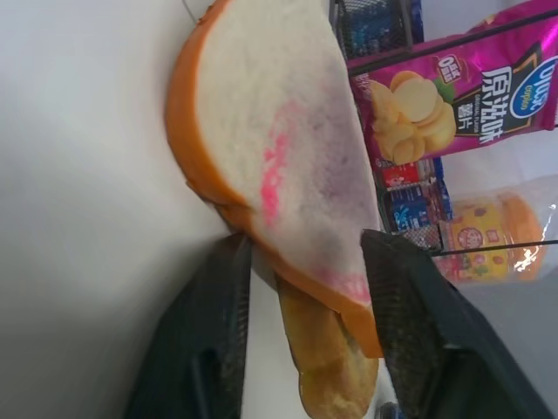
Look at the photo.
Measured point to point, the surface at x=386, y=322 and the surface at x=198, y=231 are 5.2 centimetres apart.
Measured point to point, the surface at x=546, y=92 and the surface at x=545, y=199 are 29.1 centimetres apart.
Measured point to point, the surface at x=309, y=147 and the surface at x=85, y=22 are 7.1 centimetres apart.
The camera's distance to the surface at x=546, y=92 is greater than its distance to the surface at x=386, y=322 by 19.6 centimetres.
Behind the surface at x=85, y=22, at a greater camera distance, sits the surface at x=545, y=199, by 43.7 centimetres.
The depth of the surface at x=198, y=231 is 8.5 centimetres.
